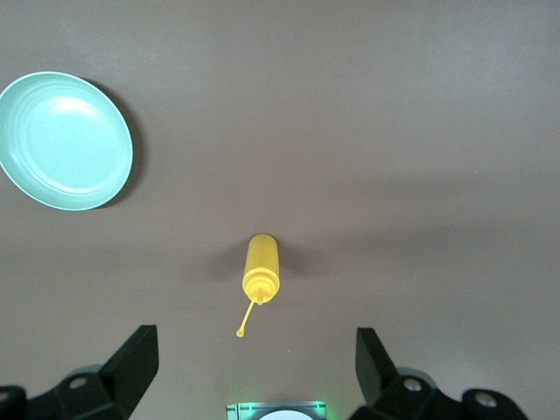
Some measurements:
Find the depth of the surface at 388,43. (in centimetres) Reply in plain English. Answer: In camera coordinates, the surface at 388,43 has a depth of 48.0 centimetres.
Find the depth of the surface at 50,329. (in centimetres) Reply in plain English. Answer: In camera coordinates, the surface at 50,329 has a depth of 60.5 centimetres.
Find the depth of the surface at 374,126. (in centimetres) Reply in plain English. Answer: In camera coordinates, the surface at 374,126 has a depth of 51.3 centimetres.
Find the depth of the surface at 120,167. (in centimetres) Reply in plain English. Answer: In camera coordinates, the surface at 120,167 has a depth of 51.1 centimetres.
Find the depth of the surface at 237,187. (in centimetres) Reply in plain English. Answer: In camera coordinates, the surface at 237,187 has a depth of 53.6 centimetres.
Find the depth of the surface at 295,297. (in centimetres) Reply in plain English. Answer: In camera coordinates, the surface at 295,297 has a depth of 59.6 centimetres.
